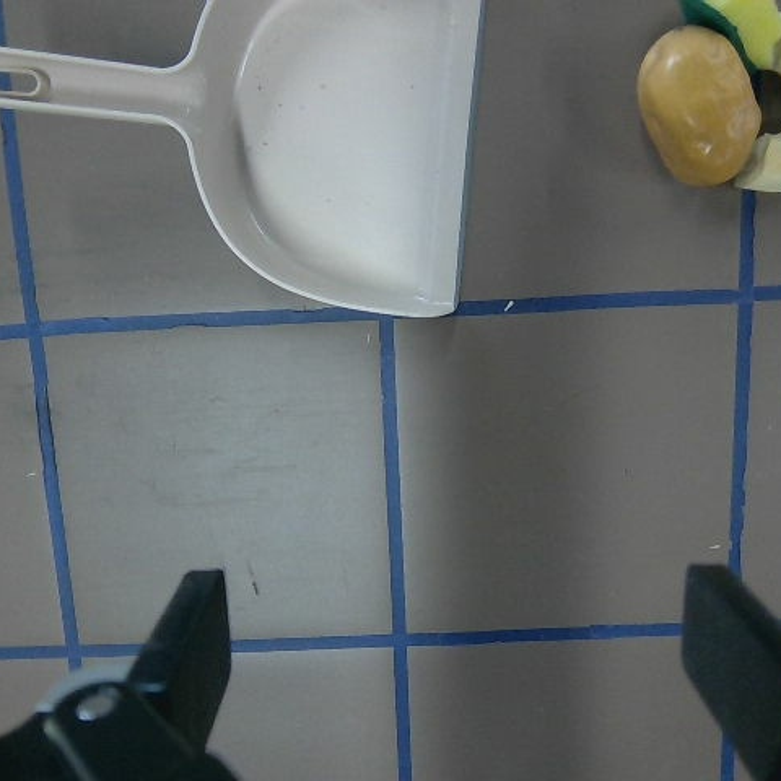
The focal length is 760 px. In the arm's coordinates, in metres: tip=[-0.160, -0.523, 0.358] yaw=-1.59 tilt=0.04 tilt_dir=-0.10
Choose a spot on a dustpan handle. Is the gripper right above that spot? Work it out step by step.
Dustpan handle: at (171, 93)
Where the gripper would land: (428, 355)
Gap right in the image ~ -0.143 m
Gap up in the image ~ 0.158 m
Image right, in the arm's axes = (cos(yaw), sin(yaw)) = (cos(-1.59), sin(-1.59)) = (-0.019, -1.000)
Image up, in the arm's axes = (-sin(yaw), cos(yaw)) = (1.000, -0.019)
Move = gap right * image right + gap up * image up = -0.143 * (-0.019, -1.000) + 0.158 * (1.000, -0.019) = (0.161, 0.140) m
Target = tip + move = (-0.160, -0.523) + (0.161, 0.140) = (0.001, -0.383) m
Length of the move = sqrt(0.161**2 + 0.140**2) = 0.213 m
Lined up (within 0.02 m)? 0.213 >= 0.02, so no
